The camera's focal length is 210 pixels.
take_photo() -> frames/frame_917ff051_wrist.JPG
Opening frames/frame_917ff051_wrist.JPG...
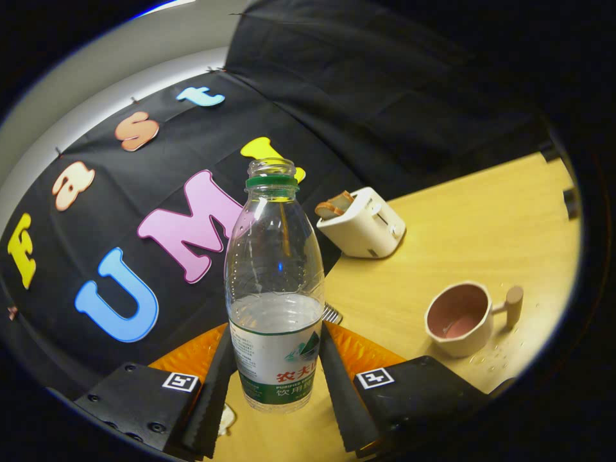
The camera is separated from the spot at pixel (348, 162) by 99.6 cm.
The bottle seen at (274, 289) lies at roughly 9.8 cm from the camera.
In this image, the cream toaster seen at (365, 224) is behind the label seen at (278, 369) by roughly 38.6 cm.
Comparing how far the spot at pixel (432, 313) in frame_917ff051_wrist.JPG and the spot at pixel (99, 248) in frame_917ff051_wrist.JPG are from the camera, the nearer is the spot at pixel (432, 313) in frame_917ff051_wrist.JPG.
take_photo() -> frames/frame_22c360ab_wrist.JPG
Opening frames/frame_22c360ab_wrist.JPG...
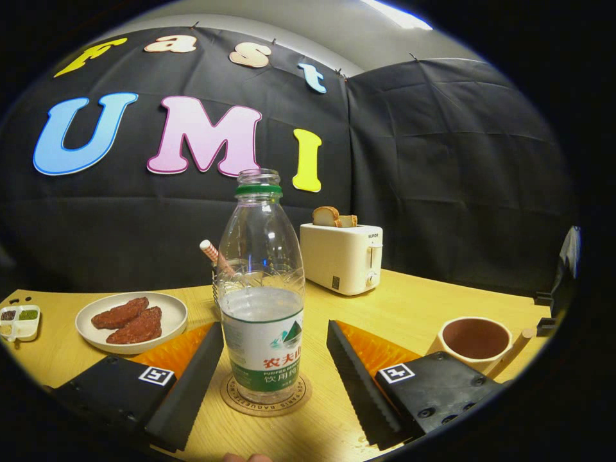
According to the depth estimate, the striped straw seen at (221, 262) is 12.1 cm from the camera.
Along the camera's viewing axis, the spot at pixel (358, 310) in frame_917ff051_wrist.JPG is 44.4 cm out.
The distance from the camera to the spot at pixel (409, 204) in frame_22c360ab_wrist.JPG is 88.8 cm.
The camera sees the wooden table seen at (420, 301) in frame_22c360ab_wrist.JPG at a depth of 38.7 cm.
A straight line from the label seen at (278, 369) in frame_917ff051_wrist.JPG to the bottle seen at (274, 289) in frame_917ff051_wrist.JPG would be 5.7 cm long.
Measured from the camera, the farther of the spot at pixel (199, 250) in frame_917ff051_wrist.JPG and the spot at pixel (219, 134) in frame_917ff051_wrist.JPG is the spot at pixel (219, 134) in frame_917ff051_wrist.JPG.
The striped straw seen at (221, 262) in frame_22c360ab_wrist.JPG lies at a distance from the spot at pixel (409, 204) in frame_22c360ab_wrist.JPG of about 94.5 cm.
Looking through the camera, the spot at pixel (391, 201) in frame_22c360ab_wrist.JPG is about 94.0 cm away.
